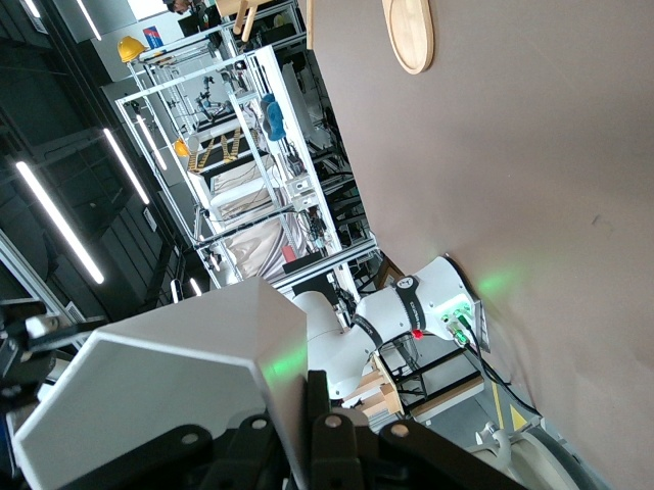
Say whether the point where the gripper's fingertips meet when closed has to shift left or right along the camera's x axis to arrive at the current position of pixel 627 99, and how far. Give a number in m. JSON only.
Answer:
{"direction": "right", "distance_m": 0.286}

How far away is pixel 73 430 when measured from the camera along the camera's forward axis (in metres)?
0.14

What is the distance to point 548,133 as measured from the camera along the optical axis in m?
0.47

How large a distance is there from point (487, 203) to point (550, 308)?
0.643 ft

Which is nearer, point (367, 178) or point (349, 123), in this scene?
point (349, 123)

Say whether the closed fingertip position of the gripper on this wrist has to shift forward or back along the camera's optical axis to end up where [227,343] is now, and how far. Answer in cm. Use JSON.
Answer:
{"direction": "back", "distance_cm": 3.7}

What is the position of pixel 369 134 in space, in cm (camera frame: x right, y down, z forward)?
(11.5, -32.6, 114.7)

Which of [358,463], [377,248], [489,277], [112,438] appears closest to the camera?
[358,463]

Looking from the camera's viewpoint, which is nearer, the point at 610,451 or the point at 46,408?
the point at 46,408

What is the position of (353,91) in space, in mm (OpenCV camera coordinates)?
(67, -445, 1128)

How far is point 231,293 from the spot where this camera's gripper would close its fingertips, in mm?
52

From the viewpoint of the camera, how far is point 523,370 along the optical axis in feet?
2.63

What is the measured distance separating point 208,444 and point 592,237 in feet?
1.67

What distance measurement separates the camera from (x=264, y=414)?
0.397 feet

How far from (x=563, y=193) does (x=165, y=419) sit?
0.50 metres

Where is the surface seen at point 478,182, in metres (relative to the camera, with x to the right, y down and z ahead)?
(0.255, -0.110, 0.675)

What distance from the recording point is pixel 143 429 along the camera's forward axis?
6.27 inches

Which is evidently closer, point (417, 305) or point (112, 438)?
point (112, 438)

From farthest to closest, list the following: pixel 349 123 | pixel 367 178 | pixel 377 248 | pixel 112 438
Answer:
pixel 377 248 > pixel 367 178 > pixel 349 123 > pixel 112 438

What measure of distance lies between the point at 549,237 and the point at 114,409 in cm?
56.5

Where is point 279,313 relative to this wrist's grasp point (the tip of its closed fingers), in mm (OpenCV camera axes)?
(-10, -31, 3)

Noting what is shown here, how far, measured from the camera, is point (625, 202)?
0.41m

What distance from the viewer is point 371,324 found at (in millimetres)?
871

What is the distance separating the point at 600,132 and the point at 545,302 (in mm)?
313

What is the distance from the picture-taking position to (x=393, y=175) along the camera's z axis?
1081mm

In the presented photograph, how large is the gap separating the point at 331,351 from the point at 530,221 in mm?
467

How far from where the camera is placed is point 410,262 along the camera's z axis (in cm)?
129.0
